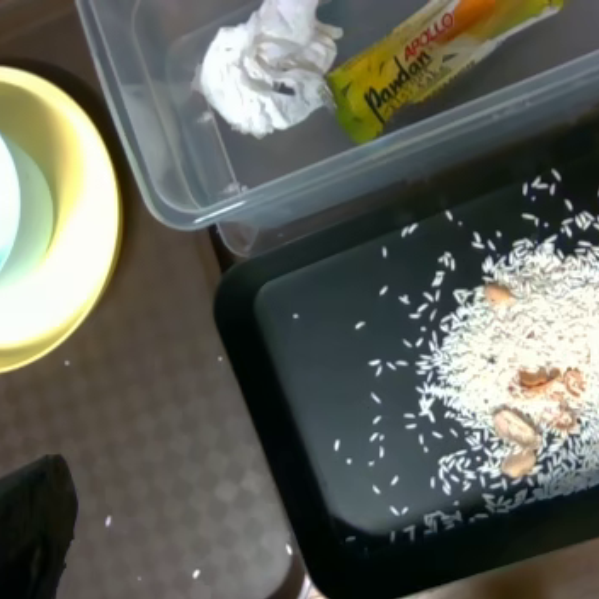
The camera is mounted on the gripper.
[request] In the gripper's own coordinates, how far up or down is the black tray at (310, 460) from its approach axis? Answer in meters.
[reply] Down: 0.142 m
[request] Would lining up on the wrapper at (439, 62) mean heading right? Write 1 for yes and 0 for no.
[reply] 1
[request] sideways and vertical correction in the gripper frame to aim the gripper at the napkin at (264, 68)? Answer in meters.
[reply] Left: 0.041 m, up: 0.063 m
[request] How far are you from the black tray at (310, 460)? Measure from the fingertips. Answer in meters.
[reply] 0.229 m
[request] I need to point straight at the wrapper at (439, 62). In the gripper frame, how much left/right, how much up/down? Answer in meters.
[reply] Right: 0.050 m, up: 0.067 m
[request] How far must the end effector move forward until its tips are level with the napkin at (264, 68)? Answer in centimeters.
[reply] 23.6 cm
